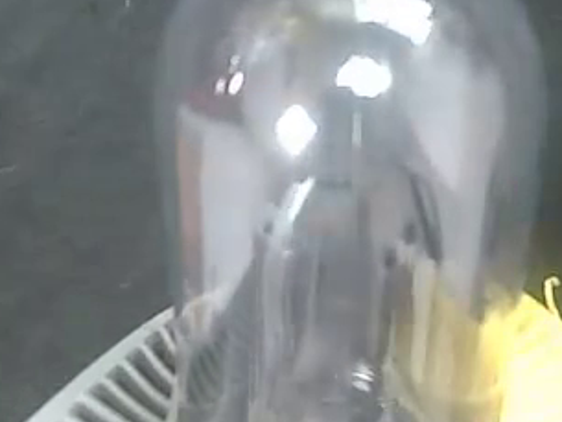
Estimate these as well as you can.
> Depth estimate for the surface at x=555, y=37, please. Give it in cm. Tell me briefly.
13.3 cm.
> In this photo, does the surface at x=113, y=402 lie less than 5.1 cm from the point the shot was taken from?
No
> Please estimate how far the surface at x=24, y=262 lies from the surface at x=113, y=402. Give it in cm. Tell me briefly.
6.8 cm
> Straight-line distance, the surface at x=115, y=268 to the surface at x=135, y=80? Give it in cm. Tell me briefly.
Straight line: 3.6 cm.
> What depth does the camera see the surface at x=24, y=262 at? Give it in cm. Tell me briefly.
The camera is 16.1 cm from the surface at x=24, y=262.
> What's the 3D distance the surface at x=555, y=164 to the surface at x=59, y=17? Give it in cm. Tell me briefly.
I'd say 8.8 cm.
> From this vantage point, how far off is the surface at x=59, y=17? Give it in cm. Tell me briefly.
Somewhere near 14.4 cm.
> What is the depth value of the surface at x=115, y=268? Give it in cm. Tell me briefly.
Looks like 15.9 cm.
